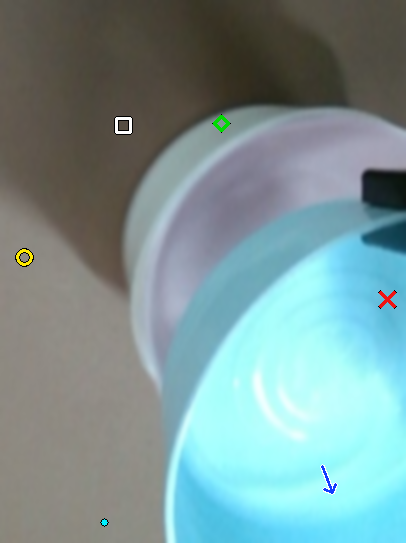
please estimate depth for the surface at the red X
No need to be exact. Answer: ~21 cm
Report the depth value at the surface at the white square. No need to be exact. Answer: ~22 cm
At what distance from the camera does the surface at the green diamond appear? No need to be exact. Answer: ~22 cm
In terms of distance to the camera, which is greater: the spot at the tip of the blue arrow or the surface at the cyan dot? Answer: The surface at the cyan dot
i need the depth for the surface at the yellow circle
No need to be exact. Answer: ~23 cm
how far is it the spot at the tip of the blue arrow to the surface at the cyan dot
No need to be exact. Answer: ~12 cm
